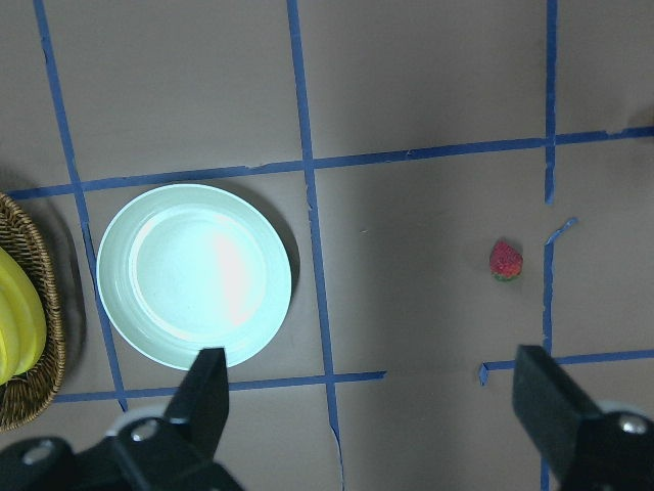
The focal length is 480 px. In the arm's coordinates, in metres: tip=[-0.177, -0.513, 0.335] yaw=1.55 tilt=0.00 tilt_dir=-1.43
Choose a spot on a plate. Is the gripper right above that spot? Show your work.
Plate: pixel (194, 270)
Where the gripper would land: (354, 213)
Offset right in the image ≈ -0.167 m
Offset up in the image ≈ -0.056 m
Image right, in the arm's axes = (cos(yaw), sin(yaw)) = (cos(1.55), sin(1.55)) = (0.021, 1.000)
Image up, in the arm's axes = (-sin(yaw), cos(yaw)) = (-1.000, 0.021)
Move = offset right × image right + offset up × image up = -0.167 × (0.021, 1.000) + (-0.056) × (-1.000, 0.021) = (0.052, -0.168) m
New position = tip + move = (-0.177, -0.513) + (0.052, -0.168) = (-0.125, -0.681) m
Distance to move = √(0.052² + (-0.168)²) = 0.176 m
Lined up (within 0.02 m)? 0.176 ≥ 0.02, so no
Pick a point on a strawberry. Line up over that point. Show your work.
Strawberry: pixel (505, 258)
Where the gripper would land: (354, 213)
Offset right in the image ≈ 0.148 m
Offset up in the image ≈ -0.043 m
Image right, in the arm's axes = (cos(yaw), sin(yaw)) = (cos(1.55), sin(1.55)) = (0.021, 1.000)
Image up, in the arm's axes = (-sin(yaw), cos(yaw)) = (-1.000, 0.021)
Move = offset right × image right + offset up × image up = 0.148 × (0.021, 1.000) + (-0.043) × (-1.000, 0.021) = (0.046, 0.147) m
New position = tip + move = (-0.177, -0.513) + (0.046, 0.147) = (-0.131, -0.366) m
Distance to move = √(0.046² + 0.147²) = 0.154 m
Lined up before the move (within 0.02 m)? 0.154 ≥ 0.02, so no
